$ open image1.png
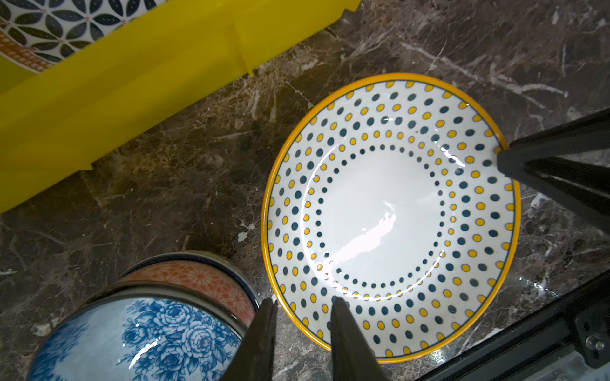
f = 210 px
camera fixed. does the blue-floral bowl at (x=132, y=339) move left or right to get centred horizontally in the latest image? right
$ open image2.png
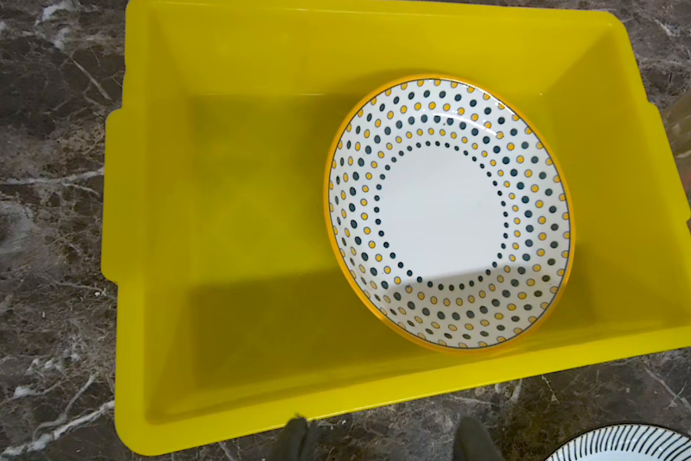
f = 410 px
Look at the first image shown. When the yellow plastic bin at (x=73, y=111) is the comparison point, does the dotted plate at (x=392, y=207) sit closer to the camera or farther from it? farther
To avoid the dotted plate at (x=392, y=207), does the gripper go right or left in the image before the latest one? left
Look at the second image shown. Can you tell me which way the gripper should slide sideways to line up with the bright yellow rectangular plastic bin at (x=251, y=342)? left
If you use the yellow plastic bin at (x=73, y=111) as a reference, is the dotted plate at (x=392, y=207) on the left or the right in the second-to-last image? right
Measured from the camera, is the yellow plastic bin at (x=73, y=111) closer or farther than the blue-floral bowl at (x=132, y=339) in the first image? closer
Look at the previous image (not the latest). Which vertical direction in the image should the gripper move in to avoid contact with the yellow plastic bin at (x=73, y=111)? down
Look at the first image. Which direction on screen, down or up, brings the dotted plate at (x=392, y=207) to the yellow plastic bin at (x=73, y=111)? up
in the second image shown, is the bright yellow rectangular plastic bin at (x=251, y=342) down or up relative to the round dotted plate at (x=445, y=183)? down
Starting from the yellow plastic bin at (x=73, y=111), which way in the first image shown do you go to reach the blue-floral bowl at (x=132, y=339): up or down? down
